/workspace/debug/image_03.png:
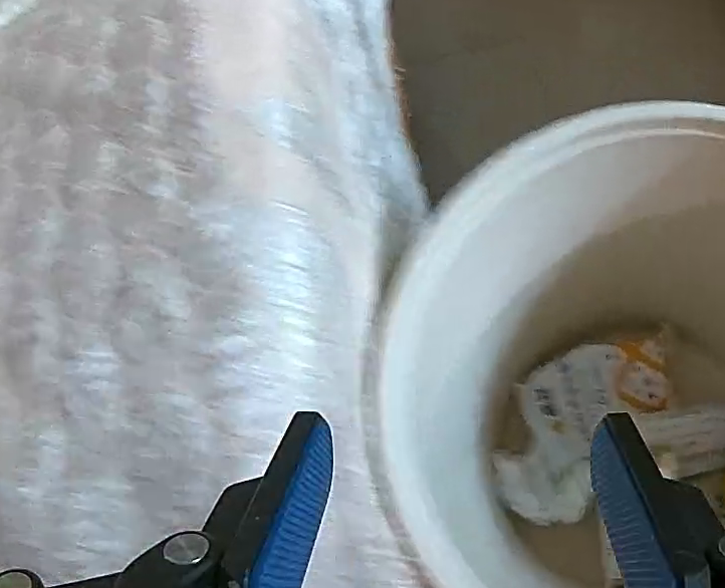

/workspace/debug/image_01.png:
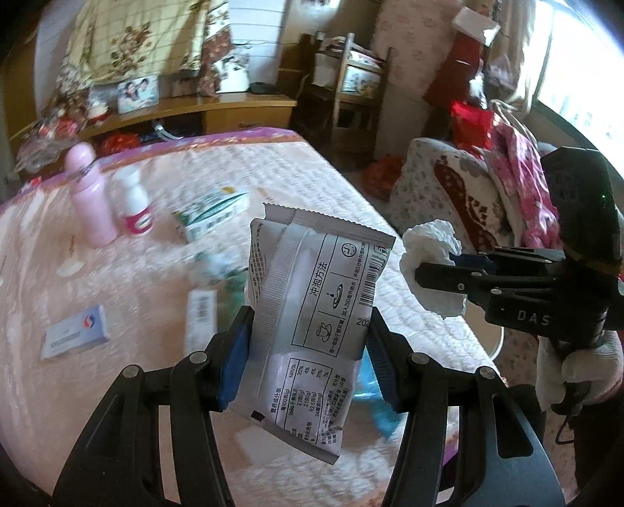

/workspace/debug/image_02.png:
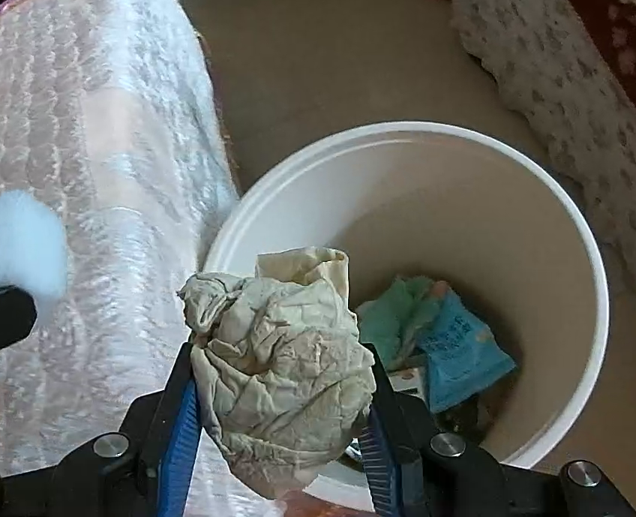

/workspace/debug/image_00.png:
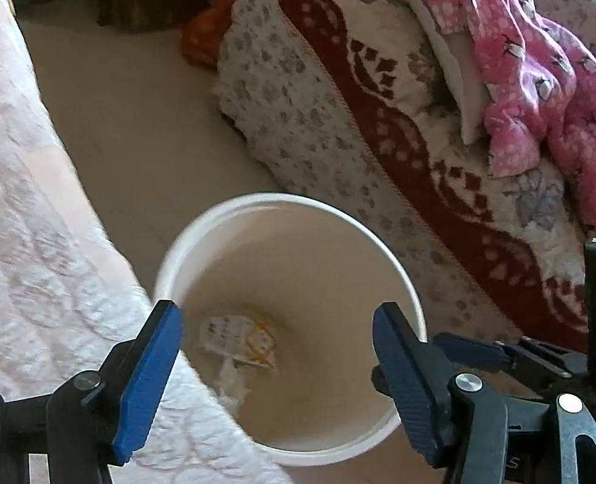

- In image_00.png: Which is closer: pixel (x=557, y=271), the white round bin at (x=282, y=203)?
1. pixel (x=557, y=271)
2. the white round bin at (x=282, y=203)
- 2
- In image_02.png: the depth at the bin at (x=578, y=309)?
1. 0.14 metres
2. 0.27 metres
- 2
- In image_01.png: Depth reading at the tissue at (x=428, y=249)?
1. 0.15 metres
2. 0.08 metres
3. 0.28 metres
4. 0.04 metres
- 1
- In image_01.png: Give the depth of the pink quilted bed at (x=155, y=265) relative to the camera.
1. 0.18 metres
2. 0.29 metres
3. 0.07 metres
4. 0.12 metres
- 2
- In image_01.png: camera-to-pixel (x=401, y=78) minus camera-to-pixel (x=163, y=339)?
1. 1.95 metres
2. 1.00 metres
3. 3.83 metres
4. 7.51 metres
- 2
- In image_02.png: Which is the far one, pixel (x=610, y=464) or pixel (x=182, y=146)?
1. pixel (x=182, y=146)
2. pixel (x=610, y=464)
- 2
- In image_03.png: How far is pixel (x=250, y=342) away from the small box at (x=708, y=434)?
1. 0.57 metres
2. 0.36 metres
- 2
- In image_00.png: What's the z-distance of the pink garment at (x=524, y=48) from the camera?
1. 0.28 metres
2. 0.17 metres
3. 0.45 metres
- 3
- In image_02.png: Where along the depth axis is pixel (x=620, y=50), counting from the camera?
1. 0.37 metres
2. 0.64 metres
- 1
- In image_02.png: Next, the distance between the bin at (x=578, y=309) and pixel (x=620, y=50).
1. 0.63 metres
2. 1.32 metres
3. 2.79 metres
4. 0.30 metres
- 4
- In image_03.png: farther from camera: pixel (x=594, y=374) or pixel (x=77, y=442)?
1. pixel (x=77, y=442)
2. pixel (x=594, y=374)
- 2
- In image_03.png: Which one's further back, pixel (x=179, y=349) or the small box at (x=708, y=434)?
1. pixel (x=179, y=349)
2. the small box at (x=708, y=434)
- 2
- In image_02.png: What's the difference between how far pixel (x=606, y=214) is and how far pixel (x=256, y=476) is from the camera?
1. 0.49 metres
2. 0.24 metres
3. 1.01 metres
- 1
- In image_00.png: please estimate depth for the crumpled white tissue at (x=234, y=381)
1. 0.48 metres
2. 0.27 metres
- 1
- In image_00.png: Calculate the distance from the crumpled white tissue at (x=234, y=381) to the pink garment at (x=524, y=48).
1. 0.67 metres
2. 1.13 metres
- 1
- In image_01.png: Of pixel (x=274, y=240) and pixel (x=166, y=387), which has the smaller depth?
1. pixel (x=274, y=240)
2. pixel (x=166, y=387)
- 2
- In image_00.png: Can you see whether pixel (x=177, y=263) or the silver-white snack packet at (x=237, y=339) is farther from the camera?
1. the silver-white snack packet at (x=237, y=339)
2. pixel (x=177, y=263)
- 1
